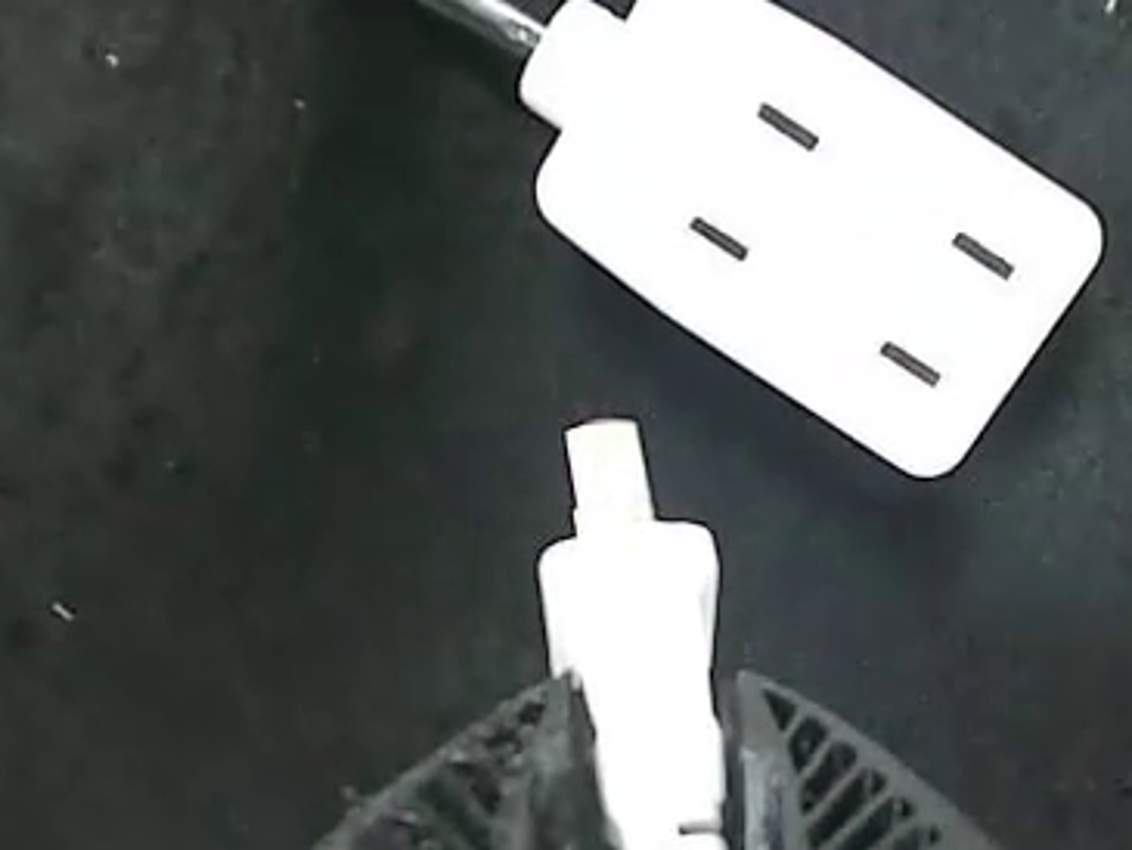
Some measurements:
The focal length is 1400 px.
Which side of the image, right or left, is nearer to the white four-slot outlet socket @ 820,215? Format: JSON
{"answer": "right"}
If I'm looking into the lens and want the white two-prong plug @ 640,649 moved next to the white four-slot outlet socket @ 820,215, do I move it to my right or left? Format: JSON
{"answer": "left"}
